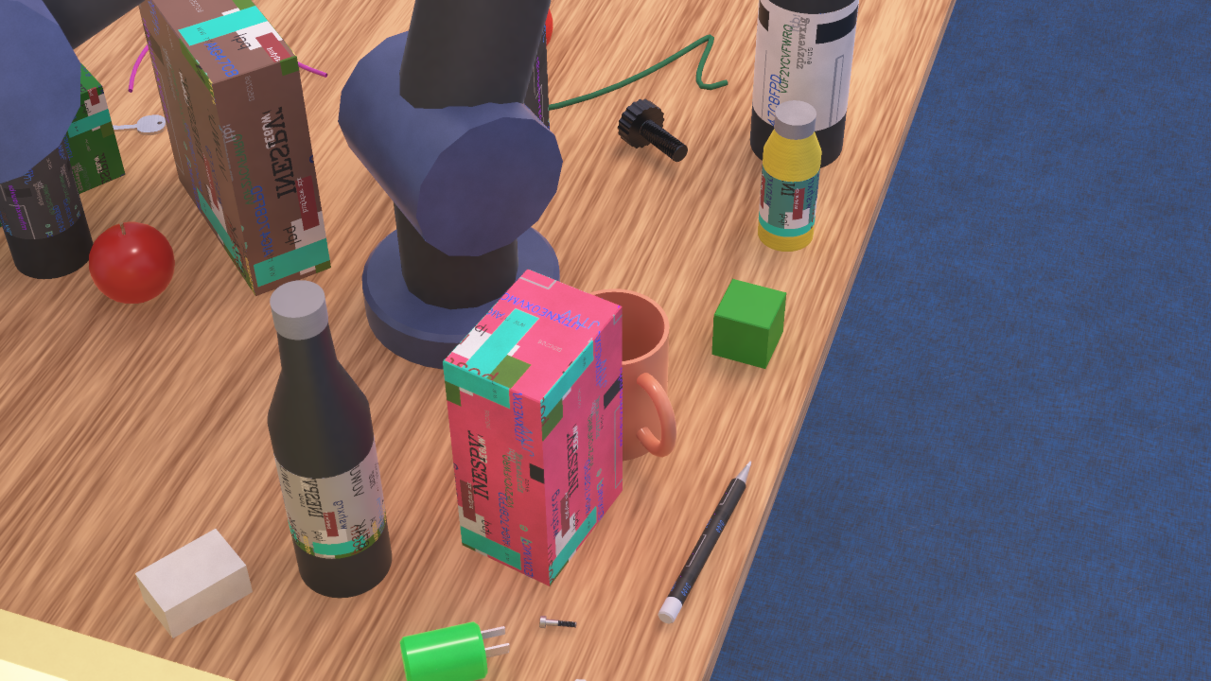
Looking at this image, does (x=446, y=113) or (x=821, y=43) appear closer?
(x=446, y=113)

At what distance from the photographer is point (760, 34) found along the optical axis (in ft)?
4.350

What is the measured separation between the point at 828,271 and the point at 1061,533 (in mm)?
1016

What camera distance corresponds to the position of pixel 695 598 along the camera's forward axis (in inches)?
42.69

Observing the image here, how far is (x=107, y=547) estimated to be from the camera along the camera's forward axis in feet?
3.666

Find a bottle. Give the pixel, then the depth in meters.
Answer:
[324,453], 0.992 meters

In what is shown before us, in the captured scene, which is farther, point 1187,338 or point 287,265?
point 1187,338

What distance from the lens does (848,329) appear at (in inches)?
96.41

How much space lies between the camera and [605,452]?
3.587 feet

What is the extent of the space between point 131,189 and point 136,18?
24.5 centimetres

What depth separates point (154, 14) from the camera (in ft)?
4.029

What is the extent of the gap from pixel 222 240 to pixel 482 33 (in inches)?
13.40

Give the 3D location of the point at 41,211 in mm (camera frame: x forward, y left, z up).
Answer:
(1258, 412, 94)

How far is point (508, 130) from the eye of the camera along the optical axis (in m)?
1.111

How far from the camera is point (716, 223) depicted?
1341mm

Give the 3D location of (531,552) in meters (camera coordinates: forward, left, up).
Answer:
(1.077, 0.046, -0.133)

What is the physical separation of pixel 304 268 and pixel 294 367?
1.119 feet

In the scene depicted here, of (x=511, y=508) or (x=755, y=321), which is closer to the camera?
(x=511, y=508)

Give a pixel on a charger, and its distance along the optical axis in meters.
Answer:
(449, 653), 1.017 meters
